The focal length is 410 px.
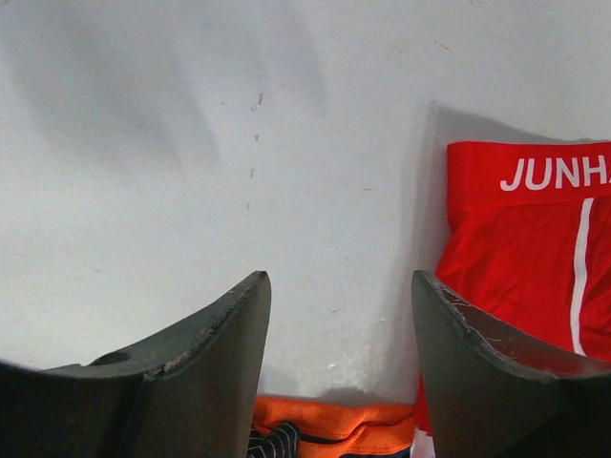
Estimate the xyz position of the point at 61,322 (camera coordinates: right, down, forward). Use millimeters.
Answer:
(-99, 38, 176)

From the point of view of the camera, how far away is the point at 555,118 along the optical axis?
230mm

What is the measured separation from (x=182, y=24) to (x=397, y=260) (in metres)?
0.148

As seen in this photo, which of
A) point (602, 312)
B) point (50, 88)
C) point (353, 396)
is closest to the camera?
point (50, 88)

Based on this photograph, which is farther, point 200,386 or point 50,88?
point 50,88

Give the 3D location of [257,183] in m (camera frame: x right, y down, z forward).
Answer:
(-0.021, -0.020, 0.187)

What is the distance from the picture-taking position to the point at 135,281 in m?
0.181

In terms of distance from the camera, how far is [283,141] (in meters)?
0.185

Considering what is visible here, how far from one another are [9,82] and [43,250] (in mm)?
61

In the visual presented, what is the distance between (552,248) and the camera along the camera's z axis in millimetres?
246

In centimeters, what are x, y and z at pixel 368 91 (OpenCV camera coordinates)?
(3.0, -6.5, 19.1)

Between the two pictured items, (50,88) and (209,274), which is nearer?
(50,88)

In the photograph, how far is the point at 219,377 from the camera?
0.091 meters

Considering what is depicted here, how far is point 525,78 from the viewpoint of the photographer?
217 millimetres

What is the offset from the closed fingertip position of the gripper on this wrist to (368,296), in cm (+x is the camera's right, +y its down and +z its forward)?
(2.2, 1.7, 7.1)

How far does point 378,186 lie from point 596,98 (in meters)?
0.158

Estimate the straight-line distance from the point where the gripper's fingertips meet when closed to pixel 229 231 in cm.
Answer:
6.3

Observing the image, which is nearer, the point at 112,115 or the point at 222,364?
the point at 222,364

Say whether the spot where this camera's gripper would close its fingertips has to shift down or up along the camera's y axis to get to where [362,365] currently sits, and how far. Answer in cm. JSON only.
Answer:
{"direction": "down", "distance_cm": 5.8}

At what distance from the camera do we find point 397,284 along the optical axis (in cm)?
22.4

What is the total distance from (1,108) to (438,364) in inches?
6.60

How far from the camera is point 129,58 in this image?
6.31 inches

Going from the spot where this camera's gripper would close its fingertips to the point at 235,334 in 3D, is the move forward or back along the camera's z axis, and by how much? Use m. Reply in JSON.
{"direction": "back", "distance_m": 0.045}

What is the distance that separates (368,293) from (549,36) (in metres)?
0.174

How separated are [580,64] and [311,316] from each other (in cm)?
21.4

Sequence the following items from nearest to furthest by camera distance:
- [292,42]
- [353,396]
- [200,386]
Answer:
[200,386] < [292,42] < [353,396]

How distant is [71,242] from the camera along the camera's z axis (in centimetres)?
17.0
